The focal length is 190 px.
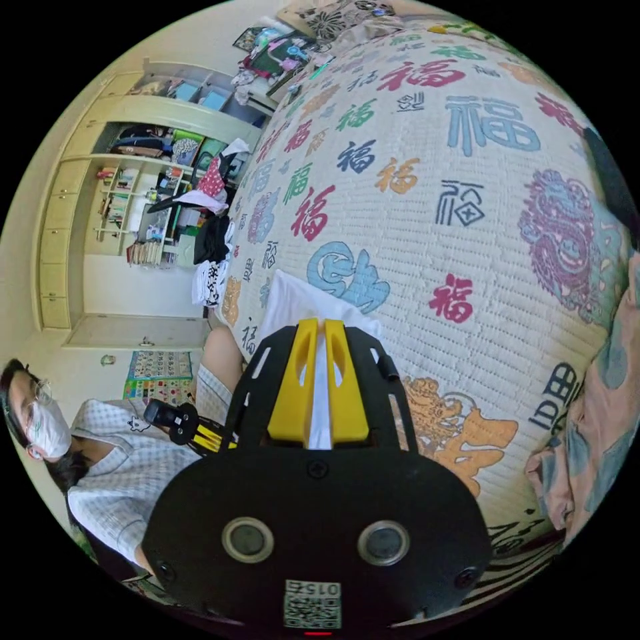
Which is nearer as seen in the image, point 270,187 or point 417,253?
point 417,253

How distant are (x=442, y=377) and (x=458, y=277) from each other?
108mm

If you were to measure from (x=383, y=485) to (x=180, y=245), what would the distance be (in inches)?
107.09

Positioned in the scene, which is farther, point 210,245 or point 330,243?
point 210,245

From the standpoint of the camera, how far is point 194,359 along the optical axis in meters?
1.950

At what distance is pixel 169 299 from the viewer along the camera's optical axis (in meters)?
2.301

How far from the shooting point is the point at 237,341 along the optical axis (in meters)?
0.585

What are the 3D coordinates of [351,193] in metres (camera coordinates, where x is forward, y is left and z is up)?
(0.261, -0.050, 0.217)

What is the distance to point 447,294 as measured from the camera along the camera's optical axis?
171mm

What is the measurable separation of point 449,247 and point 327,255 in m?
0.187

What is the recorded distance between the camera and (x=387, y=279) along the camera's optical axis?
0.224 metres

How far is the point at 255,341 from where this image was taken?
48.3 centimetres

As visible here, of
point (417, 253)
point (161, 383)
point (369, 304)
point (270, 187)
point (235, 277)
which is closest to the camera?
point (417, 253)

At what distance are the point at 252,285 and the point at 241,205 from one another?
446 mm

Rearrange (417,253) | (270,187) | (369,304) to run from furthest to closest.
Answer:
1. (270,187)
2. (369,304)
3. (417,253)

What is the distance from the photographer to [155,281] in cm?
201.6

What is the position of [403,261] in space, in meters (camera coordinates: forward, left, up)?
(0.208, -0.100, 0.079)

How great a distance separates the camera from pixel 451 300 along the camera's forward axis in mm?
168

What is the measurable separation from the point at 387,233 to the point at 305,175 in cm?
28.6

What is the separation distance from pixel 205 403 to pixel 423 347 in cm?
64.6

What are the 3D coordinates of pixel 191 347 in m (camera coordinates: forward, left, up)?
(2.176, 1.750, -0.284)

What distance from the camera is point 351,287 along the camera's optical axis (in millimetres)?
264

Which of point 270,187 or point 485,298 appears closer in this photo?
point 485,298
